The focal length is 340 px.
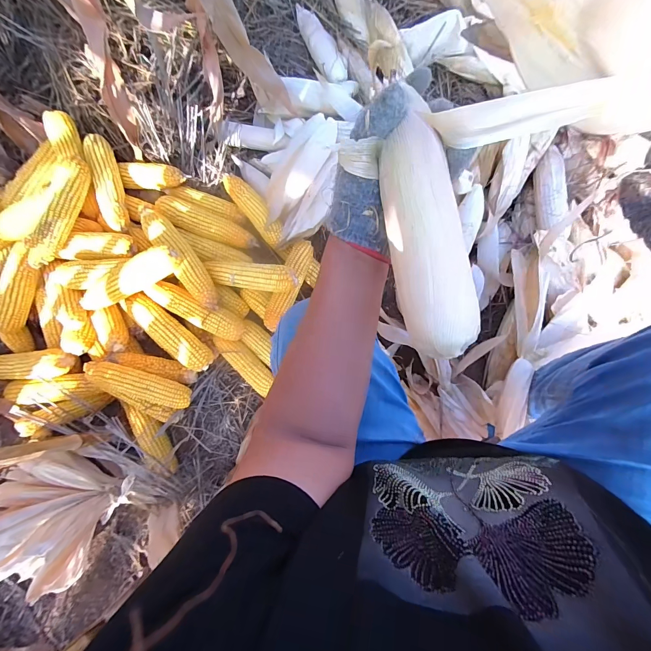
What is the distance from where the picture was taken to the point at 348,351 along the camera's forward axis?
32.4 centimetres

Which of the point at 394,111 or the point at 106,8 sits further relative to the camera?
the point at 106,8

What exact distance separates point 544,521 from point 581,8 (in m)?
0.373

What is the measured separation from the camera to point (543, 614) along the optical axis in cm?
16.9

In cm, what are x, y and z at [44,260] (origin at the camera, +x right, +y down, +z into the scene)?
(-56.0, -12.9, 66.8)

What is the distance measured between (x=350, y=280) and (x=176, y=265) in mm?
456

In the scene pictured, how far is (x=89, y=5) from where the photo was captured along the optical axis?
0.528 meters

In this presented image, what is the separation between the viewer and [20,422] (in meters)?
0.735

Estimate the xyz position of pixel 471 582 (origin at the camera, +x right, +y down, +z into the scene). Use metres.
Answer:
(0.077, 0.135, 0.176)

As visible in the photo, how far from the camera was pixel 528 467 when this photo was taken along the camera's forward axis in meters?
0.277

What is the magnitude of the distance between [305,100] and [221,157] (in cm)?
23.8

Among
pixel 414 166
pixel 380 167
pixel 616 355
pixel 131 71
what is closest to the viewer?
pixel 414 166

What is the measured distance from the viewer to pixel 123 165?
772mm

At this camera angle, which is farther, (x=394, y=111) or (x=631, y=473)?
(x=631, y=473)

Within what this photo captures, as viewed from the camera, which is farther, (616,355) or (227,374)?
(227,374)

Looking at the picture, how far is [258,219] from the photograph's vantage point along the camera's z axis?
2.491 ft

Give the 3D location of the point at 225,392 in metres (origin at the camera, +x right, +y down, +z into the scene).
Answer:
(-0.226, 0.151, 0.759)

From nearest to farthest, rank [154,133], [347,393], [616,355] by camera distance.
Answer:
1. [347,393]
2. [616,355]
3. [154,133]

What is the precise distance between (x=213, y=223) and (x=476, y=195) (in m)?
0.572

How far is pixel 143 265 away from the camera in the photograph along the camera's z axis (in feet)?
2.193

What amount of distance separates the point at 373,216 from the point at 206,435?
63.0 centimetres

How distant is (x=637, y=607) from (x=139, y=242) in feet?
2.899

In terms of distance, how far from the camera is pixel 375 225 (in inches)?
12.11
